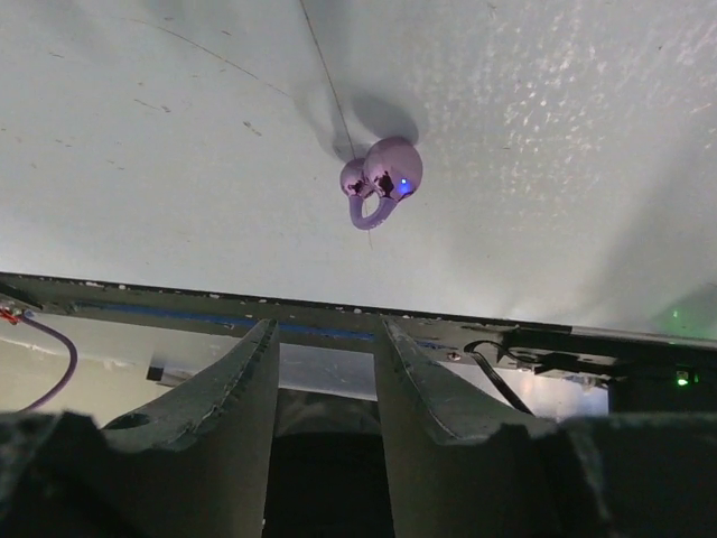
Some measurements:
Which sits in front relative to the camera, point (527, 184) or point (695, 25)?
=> That's point (695, 25).
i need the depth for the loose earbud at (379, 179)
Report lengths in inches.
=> About 5.4 inches.
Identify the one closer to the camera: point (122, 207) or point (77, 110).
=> That would be point (77, 110).
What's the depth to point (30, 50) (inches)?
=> Estimated at 5.0 inches.
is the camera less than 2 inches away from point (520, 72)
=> No
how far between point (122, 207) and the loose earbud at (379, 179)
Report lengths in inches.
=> 5.6 inches
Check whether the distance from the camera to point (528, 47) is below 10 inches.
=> Yes
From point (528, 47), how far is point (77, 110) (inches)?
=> Looks like 5.3 inches.
